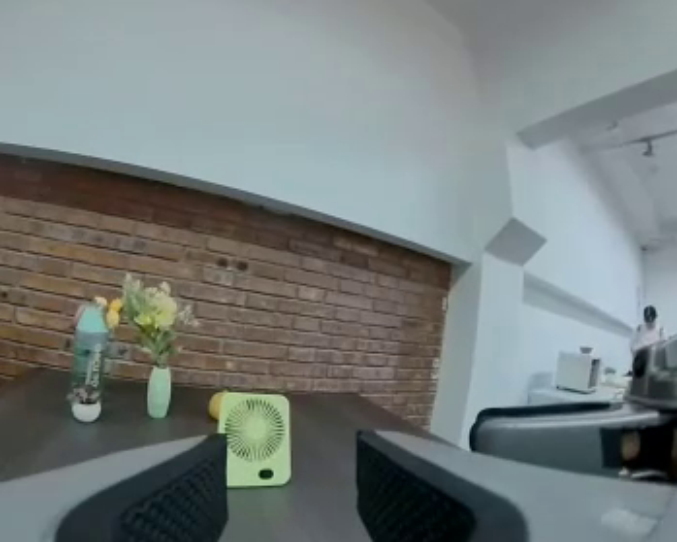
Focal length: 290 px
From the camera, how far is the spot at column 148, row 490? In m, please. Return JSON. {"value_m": 0.058}
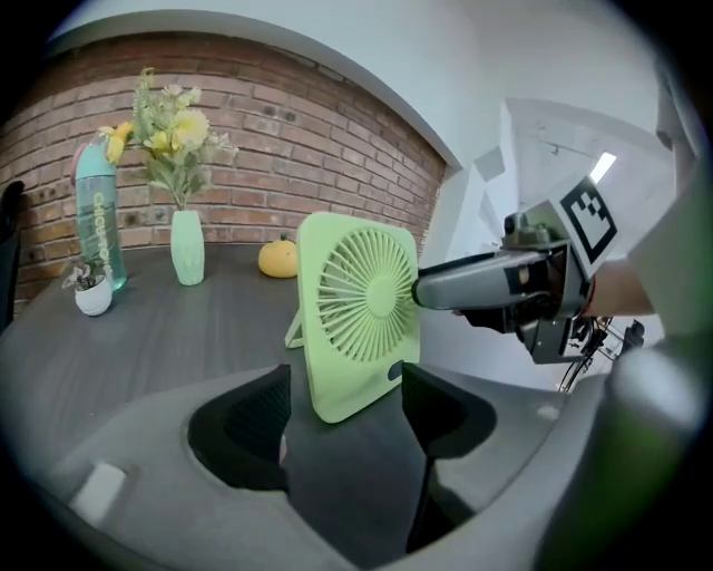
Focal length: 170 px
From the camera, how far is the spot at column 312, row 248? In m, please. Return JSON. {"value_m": 0.105}
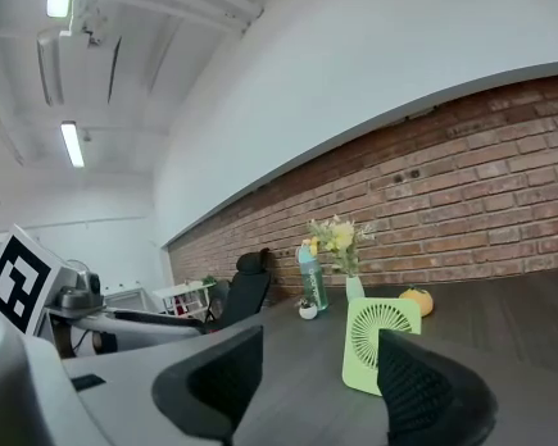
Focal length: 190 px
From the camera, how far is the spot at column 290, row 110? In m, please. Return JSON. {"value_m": 0.923}
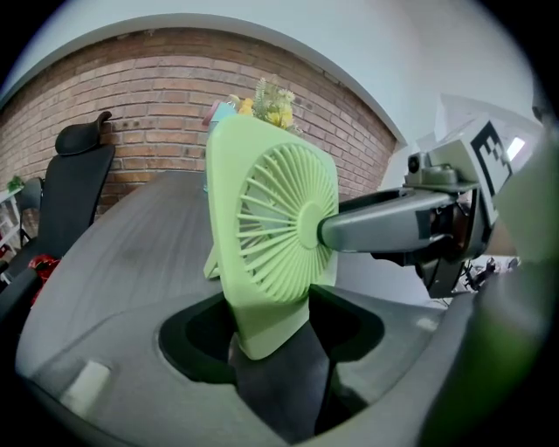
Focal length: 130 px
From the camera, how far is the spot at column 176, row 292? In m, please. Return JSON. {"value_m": 0.106}
